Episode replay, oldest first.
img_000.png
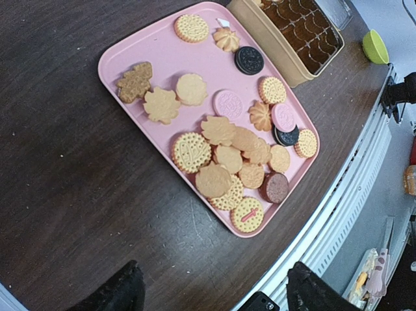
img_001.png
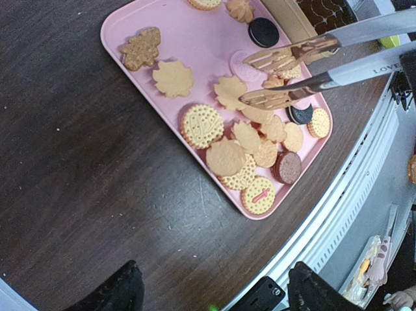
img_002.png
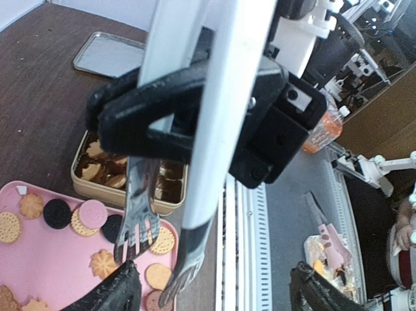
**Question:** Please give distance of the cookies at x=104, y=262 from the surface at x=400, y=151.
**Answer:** 278.6 centimeters

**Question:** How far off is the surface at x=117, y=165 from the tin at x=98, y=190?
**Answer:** 5.5 centimeters

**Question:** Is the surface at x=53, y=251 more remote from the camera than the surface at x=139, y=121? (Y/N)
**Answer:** Y

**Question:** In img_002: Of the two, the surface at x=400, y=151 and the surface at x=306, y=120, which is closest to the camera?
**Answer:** the surface at x=306, y=120

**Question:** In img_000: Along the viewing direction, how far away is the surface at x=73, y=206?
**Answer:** 20.7 centimeters

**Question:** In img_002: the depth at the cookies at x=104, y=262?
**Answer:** 27.2 centimeters

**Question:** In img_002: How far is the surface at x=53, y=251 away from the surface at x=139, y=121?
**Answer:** 31.1 centimeters

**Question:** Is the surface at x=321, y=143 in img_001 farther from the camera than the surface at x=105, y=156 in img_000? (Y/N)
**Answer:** Y

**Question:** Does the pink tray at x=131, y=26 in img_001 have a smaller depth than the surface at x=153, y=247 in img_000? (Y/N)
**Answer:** Y

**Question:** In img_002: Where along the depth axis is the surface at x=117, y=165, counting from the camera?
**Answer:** 32.4 centimeters

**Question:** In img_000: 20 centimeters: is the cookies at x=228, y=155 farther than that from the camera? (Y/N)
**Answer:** Y

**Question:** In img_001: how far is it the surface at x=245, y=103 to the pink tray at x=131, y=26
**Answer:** 15.7 centimeters

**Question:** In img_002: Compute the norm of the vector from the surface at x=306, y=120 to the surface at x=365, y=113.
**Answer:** 312.6 centimeters

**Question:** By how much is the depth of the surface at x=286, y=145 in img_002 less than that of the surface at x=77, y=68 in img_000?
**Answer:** 9.4 centimeters

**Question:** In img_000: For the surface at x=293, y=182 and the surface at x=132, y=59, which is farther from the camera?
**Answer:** the surface at x=293, y=182

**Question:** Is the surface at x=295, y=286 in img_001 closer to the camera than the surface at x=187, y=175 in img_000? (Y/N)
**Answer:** Y

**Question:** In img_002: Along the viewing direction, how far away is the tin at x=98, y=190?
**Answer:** 28.8 centimeters

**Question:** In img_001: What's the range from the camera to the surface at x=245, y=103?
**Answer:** 24.0 centimeters

